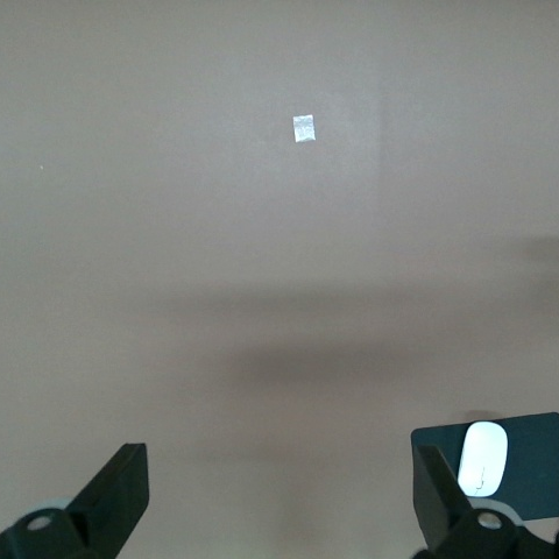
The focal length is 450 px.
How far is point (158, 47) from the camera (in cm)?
52.8
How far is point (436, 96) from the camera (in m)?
0.54
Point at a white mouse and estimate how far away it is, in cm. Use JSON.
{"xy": [486, 441], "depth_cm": 61.0}
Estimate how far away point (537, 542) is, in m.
0.10
